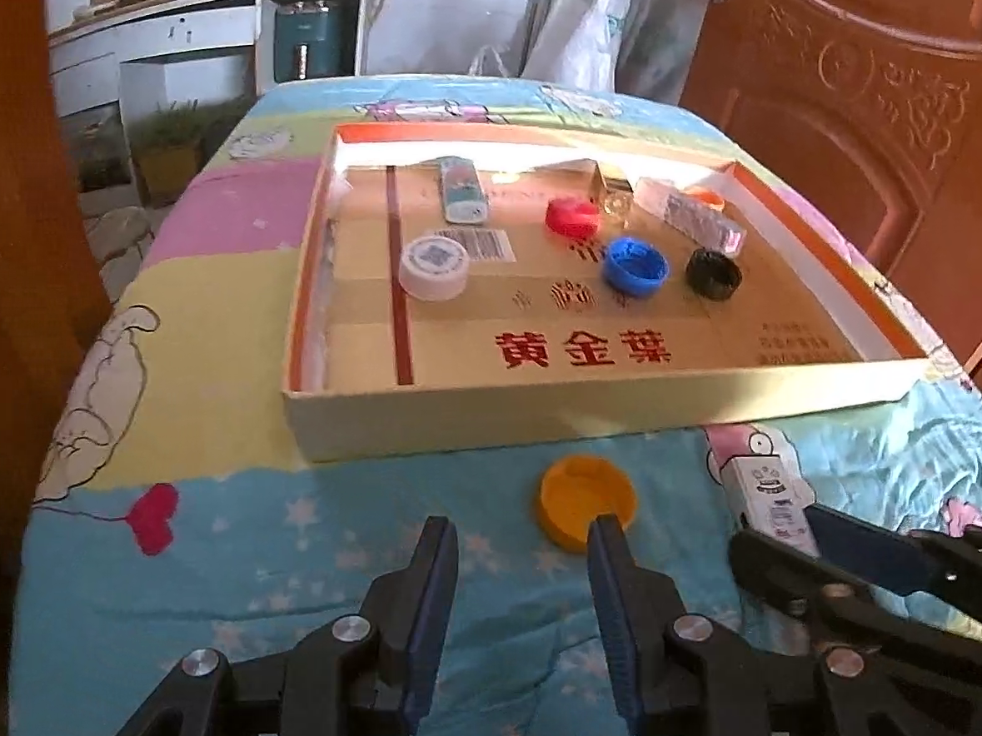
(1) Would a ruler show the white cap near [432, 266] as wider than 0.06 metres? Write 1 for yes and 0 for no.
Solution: 0
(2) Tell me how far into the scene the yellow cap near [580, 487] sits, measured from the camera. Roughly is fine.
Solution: 0.16 metres
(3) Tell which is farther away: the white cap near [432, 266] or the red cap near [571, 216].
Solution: the red cap
